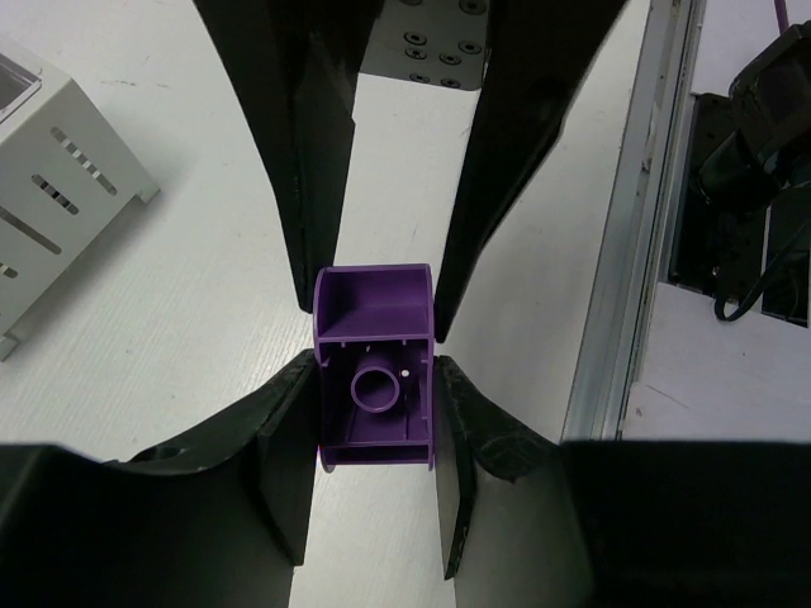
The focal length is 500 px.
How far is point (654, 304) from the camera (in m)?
0.406
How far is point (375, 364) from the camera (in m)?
0.138
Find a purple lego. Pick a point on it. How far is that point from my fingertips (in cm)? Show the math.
Where the fingertips would meet: pixel (377, 364), depth ≈ 14.9 cm
Purple lego: pixel (373, 319), depth ≈ 14.5 cm
Ahead = object depth - fingertip depth = 14.5 - 14.9 = -0.4 cm
Right of the fingertips ≈ -0.1 cm
Down from the fingertips ≈ -1.4 cm
Distance = sqrt(ahead^2 + right^2 + down^2) = sqrt((-0.4)^2 + (-0.1)^2 + (-1.4)^2) = 1.5 cm
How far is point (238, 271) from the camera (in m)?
0.416
